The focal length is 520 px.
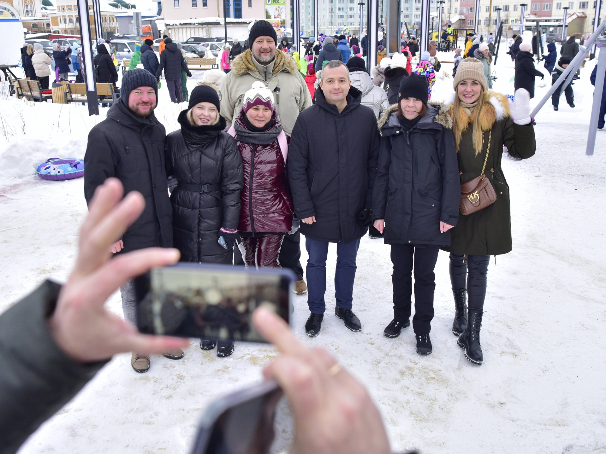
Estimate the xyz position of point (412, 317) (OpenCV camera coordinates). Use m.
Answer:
(0.81, 0.67, 3.80)

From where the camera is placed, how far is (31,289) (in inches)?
163

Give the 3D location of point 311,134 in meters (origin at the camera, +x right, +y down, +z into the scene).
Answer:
(0.06, -0.61, 3.40)

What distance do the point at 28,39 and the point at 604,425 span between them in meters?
35.6

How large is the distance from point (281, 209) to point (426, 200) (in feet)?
3.20

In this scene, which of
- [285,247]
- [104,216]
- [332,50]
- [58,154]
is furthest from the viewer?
[332,50]

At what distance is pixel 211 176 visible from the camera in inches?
126

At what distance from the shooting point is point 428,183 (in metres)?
3.21

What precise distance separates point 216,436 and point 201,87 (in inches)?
115

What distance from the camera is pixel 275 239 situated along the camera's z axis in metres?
3.65

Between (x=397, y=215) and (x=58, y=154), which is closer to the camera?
(x=397, y=215)

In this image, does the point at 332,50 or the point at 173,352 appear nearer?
the point at 173,352

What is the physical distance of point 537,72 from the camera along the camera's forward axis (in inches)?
461

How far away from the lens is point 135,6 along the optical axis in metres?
72.8

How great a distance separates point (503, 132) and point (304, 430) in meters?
3.06

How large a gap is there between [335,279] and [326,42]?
26.3ft

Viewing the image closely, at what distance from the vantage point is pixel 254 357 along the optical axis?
3.30 meters

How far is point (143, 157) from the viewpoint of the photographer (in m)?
3.05

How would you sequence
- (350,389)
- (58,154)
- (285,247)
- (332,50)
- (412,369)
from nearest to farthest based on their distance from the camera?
(350,389), (412,369), (285,247), (58,154), (332,50)

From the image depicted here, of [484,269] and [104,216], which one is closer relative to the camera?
[104,216]

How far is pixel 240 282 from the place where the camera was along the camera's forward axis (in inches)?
34.6

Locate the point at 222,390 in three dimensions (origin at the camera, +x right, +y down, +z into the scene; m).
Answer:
(-0.46, 0.94, 2.96)

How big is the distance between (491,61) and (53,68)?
18.9 metres
